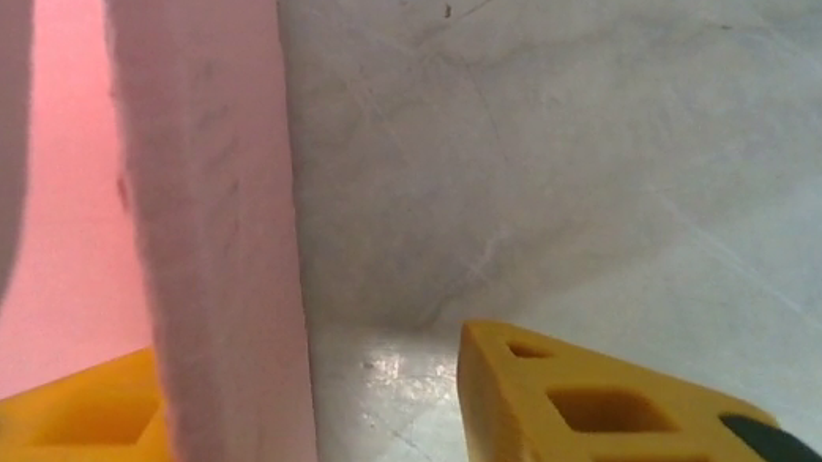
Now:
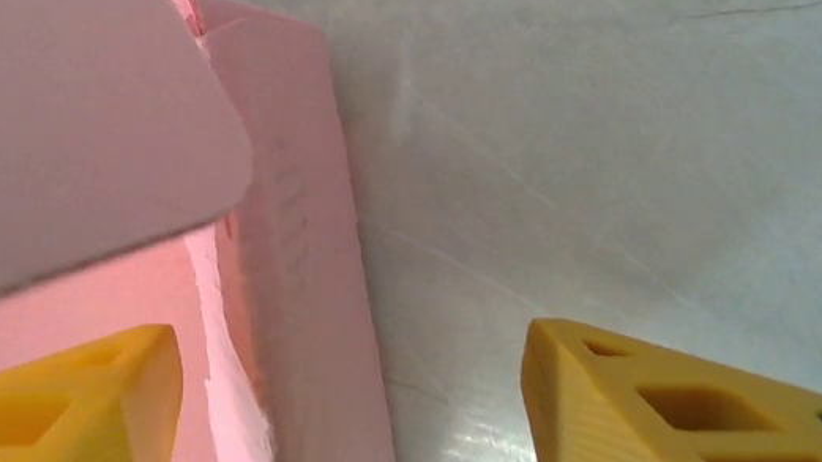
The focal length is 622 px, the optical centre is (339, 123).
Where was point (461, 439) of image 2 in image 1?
out of view
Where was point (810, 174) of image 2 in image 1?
out of view
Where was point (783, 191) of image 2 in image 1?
out of view
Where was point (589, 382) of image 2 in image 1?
on the gripper
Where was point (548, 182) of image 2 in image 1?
out of view
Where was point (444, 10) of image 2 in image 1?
[714, 95]
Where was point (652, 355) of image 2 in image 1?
on the gripper
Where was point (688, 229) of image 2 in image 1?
out of view
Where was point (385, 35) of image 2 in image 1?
[625, 125]
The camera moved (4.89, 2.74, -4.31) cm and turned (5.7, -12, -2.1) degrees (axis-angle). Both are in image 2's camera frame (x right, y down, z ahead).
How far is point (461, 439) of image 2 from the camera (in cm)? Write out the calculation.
In image 1: out of view, so can't triangulate
Depth ≈ 12.1 cm
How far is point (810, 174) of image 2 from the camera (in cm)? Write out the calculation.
In image 1: out of view, so can't triangulate
Depth ≈ 9.6 cm
